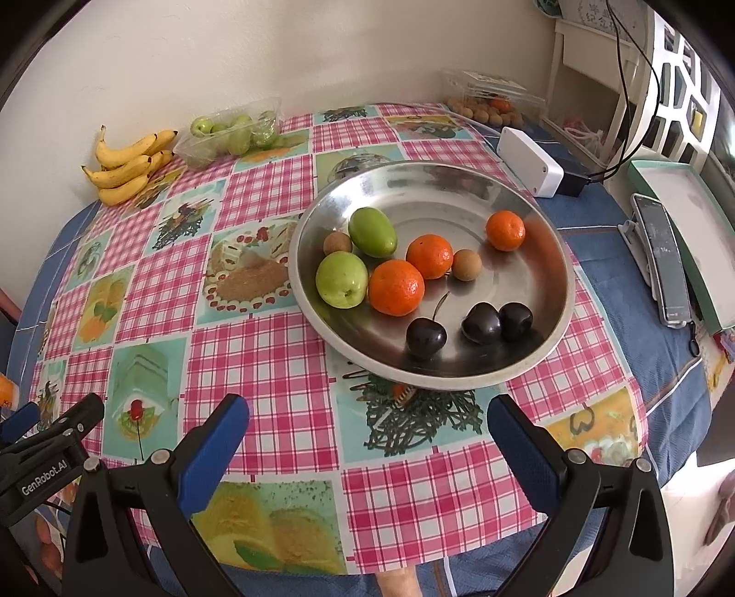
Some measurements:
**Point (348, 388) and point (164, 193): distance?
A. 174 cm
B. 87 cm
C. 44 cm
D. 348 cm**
C

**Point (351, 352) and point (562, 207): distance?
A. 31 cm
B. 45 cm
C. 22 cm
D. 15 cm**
A

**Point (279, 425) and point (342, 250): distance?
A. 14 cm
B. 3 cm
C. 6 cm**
A

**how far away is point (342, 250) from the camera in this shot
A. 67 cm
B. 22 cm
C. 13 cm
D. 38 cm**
B

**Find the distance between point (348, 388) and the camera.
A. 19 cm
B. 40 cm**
A

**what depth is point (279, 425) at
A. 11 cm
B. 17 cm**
B

